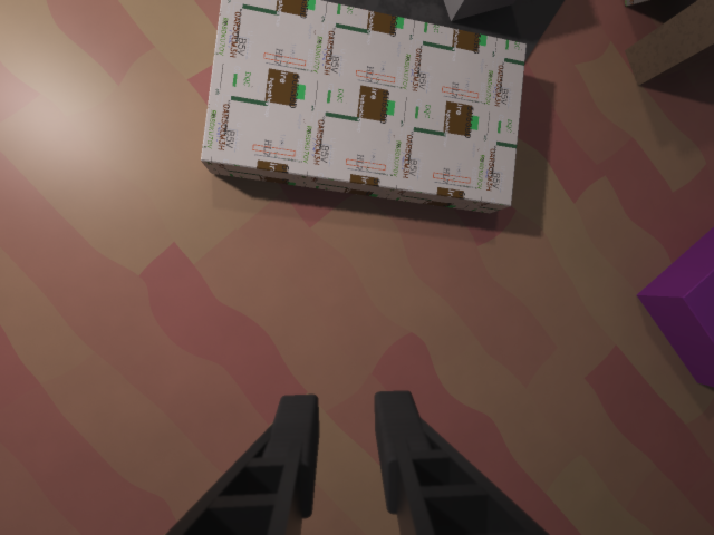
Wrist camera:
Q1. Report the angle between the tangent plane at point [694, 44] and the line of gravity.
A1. 0°

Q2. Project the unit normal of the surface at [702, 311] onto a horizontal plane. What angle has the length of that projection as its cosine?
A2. 89°

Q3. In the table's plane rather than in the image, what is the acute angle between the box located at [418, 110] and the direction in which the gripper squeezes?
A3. 8°

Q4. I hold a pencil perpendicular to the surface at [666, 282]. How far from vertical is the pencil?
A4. 90°

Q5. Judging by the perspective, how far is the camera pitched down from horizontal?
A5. 81°

